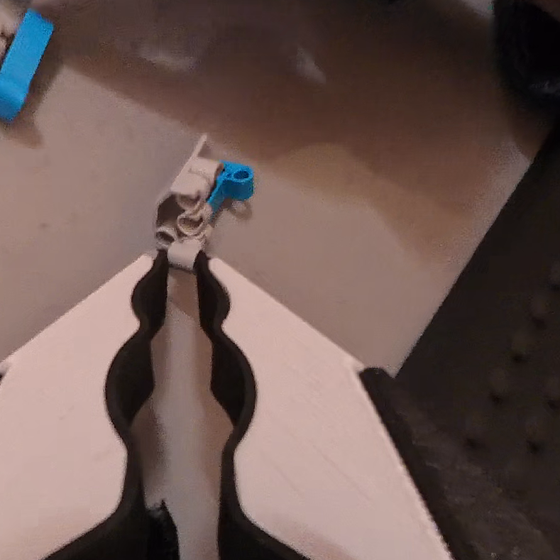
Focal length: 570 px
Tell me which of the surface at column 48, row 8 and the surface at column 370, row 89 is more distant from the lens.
The surface at column 370, row 89.
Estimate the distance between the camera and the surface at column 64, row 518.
6.5 cm.
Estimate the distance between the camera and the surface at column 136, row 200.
17.0 cm.
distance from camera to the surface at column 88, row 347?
9.5 cm.
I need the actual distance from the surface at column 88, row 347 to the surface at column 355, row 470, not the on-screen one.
4.9 cm.
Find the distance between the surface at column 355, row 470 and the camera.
7.8 cm.
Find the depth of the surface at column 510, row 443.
21.5 cm.
